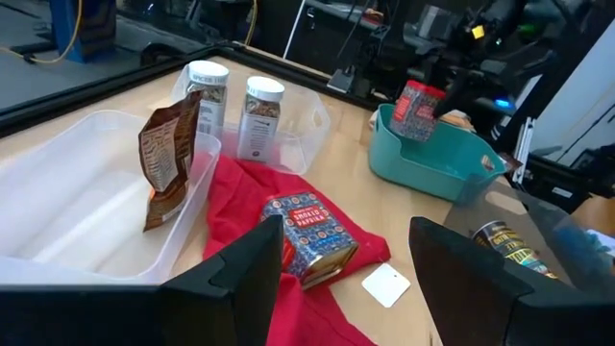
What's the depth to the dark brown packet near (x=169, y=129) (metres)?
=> 0.258 m
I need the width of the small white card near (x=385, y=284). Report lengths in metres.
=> 0.034 m
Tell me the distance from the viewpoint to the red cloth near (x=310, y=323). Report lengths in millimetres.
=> 230 mm
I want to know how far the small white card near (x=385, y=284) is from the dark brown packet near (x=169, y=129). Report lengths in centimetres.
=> 25.5 cm
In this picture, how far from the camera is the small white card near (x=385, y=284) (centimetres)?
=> 32.2 cm
